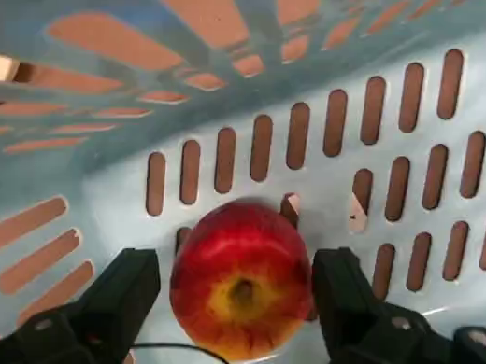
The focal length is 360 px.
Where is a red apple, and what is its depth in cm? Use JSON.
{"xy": [241, 299], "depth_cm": 15.8}
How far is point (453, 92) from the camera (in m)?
0.196
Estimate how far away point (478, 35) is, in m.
0.190
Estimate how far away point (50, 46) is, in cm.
6.2
